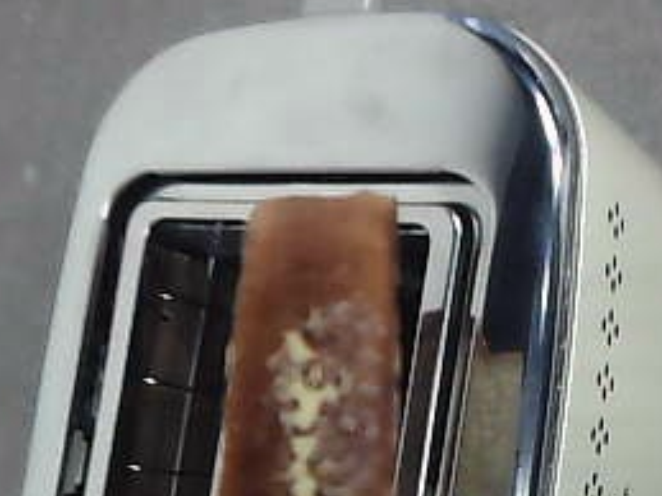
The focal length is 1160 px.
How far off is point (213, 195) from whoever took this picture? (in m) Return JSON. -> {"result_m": 0.326}
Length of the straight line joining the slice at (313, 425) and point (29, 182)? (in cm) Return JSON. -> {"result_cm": 54.5}
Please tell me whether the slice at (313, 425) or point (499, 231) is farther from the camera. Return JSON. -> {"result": "point (499, 231)"}
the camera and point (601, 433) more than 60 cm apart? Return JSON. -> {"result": false}
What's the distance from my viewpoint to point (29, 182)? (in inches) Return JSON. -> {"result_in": 24.6}
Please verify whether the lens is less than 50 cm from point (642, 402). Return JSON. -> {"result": true}
